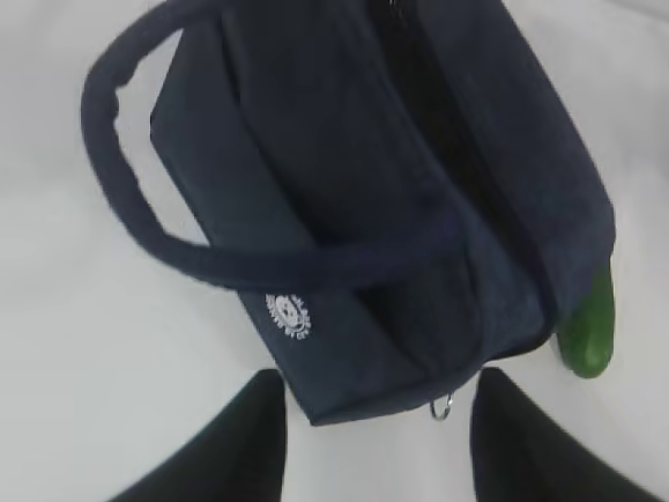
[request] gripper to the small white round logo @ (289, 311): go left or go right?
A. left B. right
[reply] A.
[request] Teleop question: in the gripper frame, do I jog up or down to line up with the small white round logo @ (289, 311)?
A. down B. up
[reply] A.
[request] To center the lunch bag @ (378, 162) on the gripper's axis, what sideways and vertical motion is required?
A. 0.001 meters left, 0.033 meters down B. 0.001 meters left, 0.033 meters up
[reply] B.
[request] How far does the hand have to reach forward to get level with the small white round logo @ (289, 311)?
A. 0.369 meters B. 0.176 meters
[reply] B.
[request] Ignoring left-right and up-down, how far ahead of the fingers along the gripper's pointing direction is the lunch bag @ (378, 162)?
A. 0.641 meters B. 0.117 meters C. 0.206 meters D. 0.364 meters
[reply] B.
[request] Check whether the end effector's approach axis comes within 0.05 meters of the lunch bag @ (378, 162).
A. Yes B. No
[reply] A.
